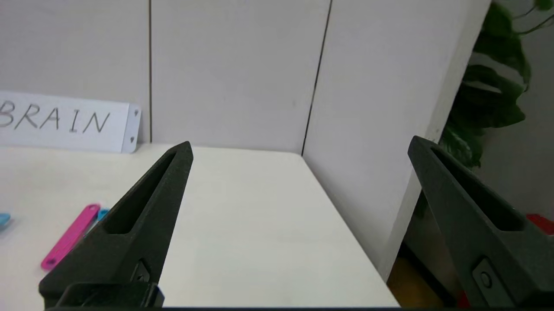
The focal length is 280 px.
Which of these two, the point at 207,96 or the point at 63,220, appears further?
the point at 207,96

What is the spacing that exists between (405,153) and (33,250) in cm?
50.8

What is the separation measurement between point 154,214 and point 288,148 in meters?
0.695

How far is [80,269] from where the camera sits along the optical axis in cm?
6.7

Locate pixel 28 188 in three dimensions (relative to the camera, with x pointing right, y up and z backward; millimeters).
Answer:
(-408, -48, -454)

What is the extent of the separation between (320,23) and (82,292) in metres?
0.710

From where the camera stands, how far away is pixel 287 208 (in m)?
0.515

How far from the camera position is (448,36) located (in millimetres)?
356

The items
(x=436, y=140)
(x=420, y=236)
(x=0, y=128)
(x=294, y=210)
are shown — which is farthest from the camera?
(x=420, y=236)

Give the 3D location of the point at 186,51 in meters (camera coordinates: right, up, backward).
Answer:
(-0.211, 0.246, -0.639)

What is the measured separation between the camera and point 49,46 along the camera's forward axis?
583 mm

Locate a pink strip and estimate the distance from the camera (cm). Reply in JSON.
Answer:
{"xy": [71, 235], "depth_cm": 36.3}

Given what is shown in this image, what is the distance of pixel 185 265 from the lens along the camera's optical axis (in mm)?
353

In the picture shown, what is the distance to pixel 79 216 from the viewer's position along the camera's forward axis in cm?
39.9

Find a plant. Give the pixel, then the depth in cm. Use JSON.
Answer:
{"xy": [488, 99], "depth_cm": 73.0}

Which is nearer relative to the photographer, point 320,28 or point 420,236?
point 320,28

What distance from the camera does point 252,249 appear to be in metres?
0.399

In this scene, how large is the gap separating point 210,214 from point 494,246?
42.8 centimetres

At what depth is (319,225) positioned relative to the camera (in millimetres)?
481
